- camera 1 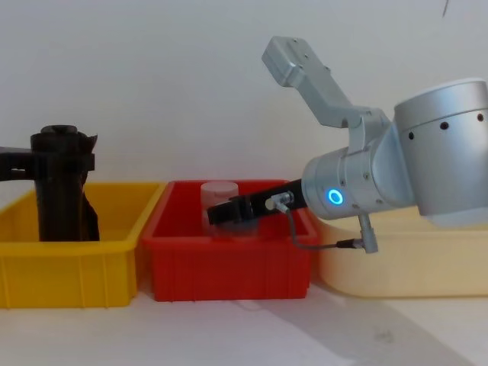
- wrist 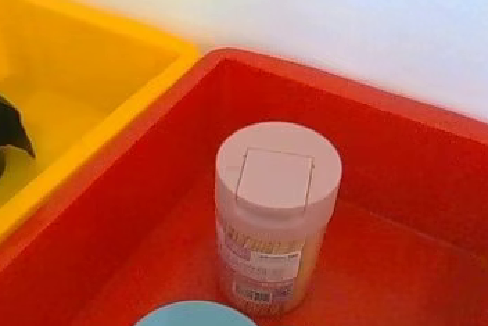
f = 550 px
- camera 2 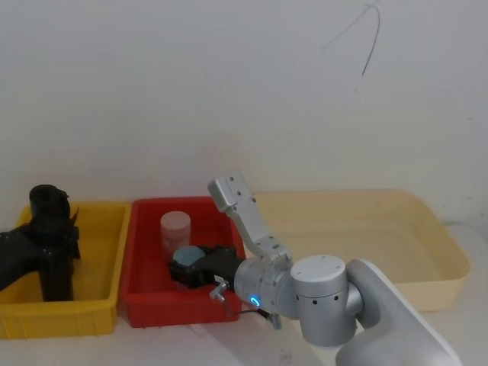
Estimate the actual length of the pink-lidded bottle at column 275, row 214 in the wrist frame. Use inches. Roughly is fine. 3
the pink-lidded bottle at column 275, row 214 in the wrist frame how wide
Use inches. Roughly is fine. 2
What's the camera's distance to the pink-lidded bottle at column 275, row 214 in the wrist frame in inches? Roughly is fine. 8
